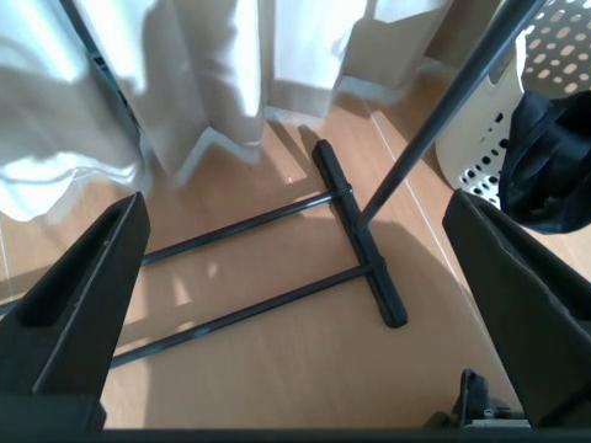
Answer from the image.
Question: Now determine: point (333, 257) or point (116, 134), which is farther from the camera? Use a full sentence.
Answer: From the camera's viewpoint, the farther of point (333, 257) and point (116, 134) is point (333, 257).

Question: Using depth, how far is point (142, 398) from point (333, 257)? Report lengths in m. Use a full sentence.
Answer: Point (142, 398) and point (333, 257) are 0.439 metres apart.

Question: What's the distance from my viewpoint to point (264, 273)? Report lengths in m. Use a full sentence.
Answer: Looking through the camera, point (264, 273) is about 0.791 metres away.

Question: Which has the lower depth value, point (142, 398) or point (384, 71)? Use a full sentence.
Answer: Between point (142, 398) and point (384, 71), the one that comes first in depth is point (142, 398).

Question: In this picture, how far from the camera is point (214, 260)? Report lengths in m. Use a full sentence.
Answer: In this image, the depth of point (214, 260) is roughly 0.792 metres.

